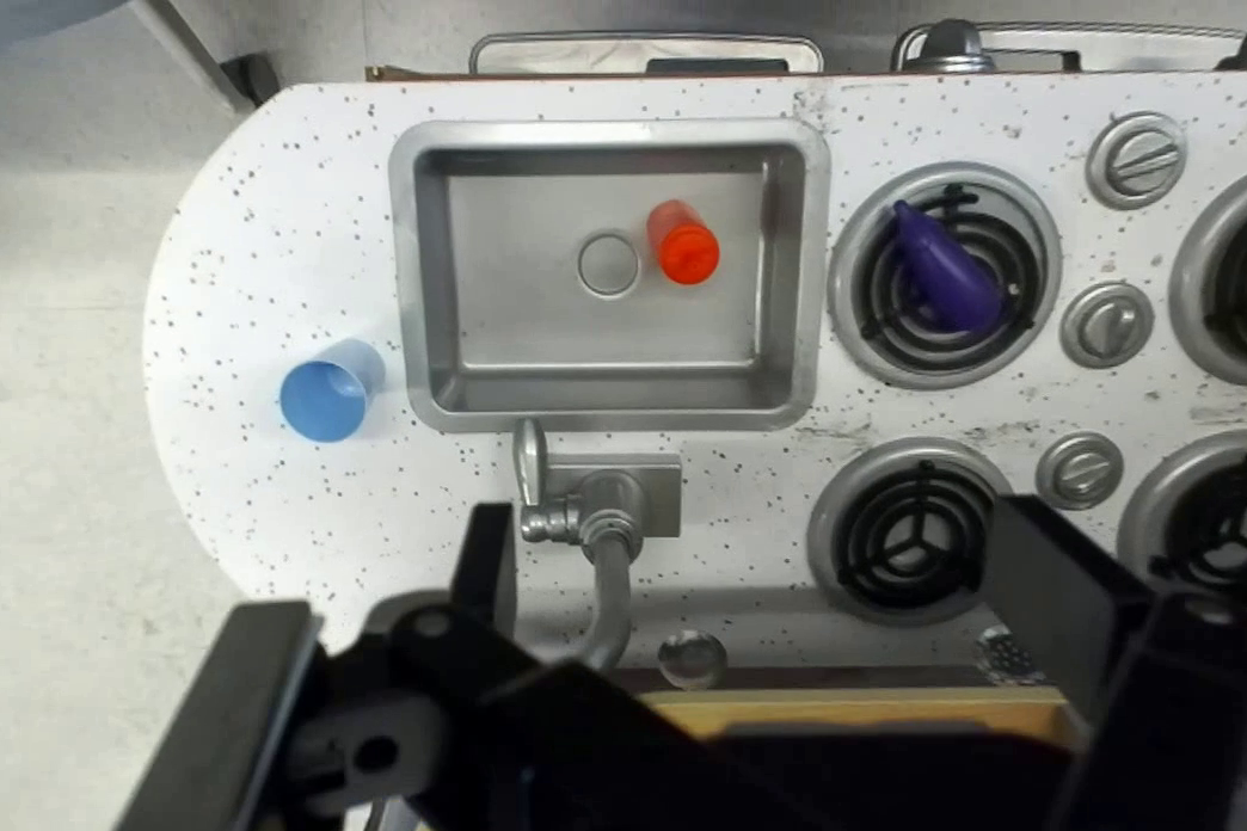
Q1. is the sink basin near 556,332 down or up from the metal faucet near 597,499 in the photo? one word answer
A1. Up

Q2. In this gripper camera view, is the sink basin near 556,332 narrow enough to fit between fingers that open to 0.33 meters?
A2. Yes

